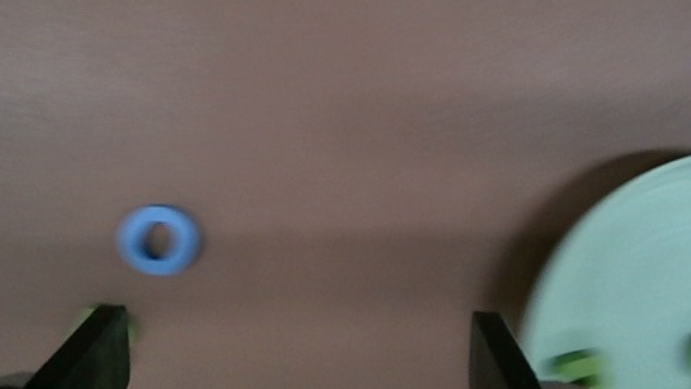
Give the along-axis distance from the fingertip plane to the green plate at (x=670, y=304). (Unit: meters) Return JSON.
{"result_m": 0.125}
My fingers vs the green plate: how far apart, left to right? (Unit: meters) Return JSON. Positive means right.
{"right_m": 0.179}
